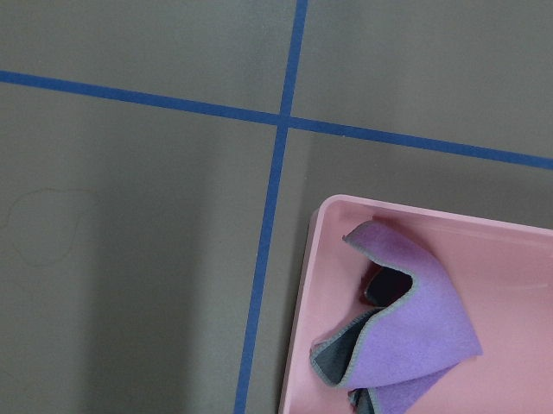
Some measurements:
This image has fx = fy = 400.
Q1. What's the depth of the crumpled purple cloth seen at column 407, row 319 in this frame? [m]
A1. That's 0.312 metres.

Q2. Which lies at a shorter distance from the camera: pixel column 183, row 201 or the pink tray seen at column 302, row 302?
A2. the pink tray seen at column 302, row 302

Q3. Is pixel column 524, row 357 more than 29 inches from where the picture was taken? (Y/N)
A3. N

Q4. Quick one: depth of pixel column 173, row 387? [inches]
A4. Looks like 14.3 inches.

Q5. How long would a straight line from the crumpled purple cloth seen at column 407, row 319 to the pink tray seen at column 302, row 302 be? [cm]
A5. Around 9.6 centimetres, point to point.

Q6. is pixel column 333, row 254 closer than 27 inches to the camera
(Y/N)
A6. Y

